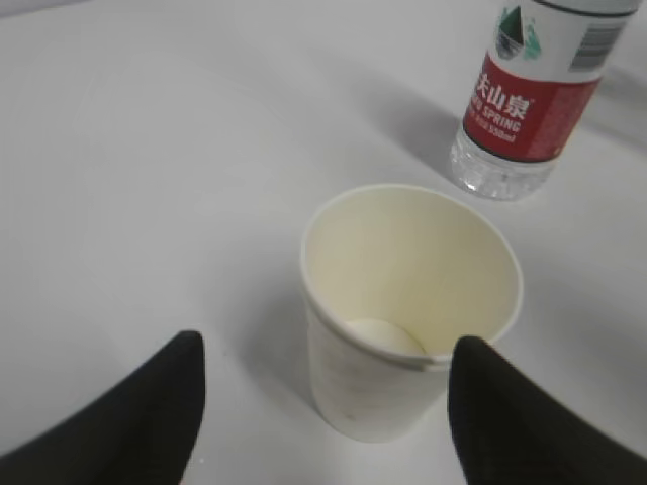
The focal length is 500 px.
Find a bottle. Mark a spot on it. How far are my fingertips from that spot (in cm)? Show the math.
Where the fingertips would meet: pixel (334, 373), depth ~ 12.0 cm
Bottle: pixel (547, 58), depth ~ 24.8 cm
Forward = object depth - fingertip depth = 24.8 - 12.0 = 12.8 cm
Right of the fingertips ~ 10.8 cm
Down from the fingertips ~ -11.9 cm
Total distance = sqrt(forward**2 + right**2 + down**2) = sqrt(12.8**2 + 10.8**2 + (-11.9)**2) = 20.5 cm
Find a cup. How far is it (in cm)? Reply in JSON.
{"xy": [407, 273], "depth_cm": 20.8}
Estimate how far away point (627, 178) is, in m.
0.34
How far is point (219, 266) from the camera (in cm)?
25.8
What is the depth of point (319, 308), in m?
0.15
